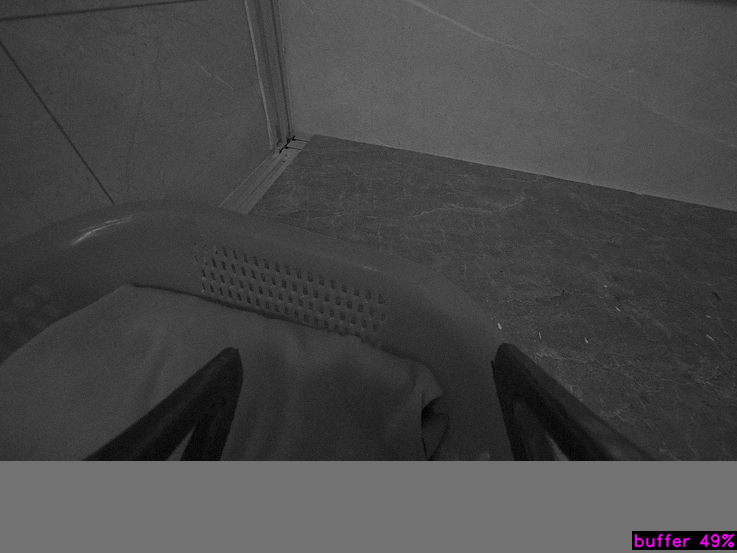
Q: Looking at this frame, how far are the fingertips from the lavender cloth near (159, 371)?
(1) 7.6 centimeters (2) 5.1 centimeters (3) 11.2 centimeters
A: 3
